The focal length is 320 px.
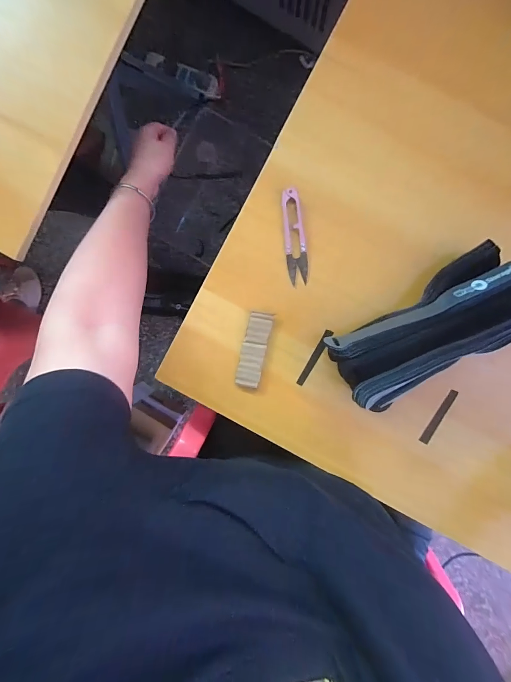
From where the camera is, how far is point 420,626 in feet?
0.715

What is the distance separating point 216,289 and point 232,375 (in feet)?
0.342

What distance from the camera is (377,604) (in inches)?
8.48

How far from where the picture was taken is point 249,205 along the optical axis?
35.6cm

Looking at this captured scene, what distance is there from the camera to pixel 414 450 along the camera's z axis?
42.9cm

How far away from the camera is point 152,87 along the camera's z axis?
31.15 inches

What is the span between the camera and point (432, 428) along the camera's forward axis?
1.231 feet

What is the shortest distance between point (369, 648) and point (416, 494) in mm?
263

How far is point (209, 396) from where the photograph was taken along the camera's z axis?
37.7 cm

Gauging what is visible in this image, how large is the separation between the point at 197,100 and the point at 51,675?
1.041 m

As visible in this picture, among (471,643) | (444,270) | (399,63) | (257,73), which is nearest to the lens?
(471,643)

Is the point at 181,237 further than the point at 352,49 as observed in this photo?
Yes

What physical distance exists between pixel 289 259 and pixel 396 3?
1.004 feet

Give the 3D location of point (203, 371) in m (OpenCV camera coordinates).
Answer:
(-0.062, 0.037, 0.378)

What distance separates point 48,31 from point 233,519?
0.692m

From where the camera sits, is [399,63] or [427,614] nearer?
[427,614]

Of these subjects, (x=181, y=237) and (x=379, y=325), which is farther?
(x=181, y=237)

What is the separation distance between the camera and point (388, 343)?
308mm

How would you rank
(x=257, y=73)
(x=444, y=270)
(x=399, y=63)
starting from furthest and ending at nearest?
(x=257, y=73)
(x=399, y=63)
(x=444, y=270)

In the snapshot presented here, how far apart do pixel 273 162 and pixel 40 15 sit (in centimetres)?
42.6

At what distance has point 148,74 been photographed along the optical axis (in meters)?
0.796

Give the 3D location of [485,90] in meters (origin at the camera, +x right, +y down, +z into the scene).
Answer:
(0.270, -0.294, 0.371)

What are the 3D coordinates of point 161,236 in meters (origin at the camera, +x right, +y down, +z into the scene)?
(-0.249, -0.277, 0.840)
